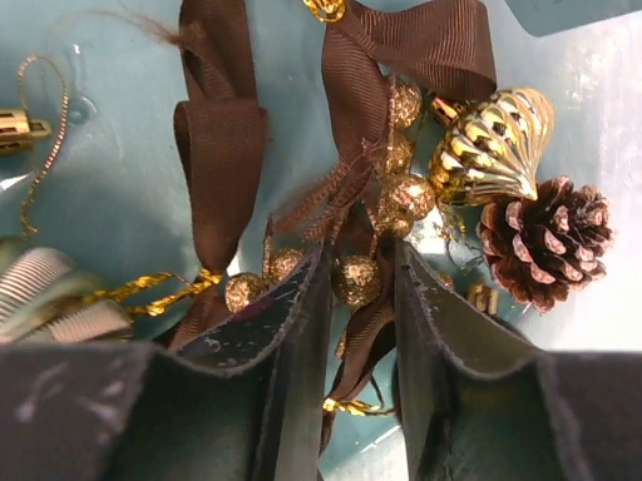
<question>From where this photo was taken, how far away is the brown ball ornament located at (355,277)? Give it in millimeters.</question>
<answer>around 130 millimeters</answer>
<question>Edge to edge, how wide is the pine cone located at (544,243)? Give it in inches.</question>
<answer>around 1.4 inches</answer>
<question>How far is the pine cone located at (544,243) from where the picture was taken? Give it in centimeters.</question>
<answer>around 13.3 centimeters</answer>
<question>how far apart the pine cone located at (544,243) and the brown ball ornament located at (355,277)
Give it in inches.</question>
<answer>around 2.0 inches</answer>
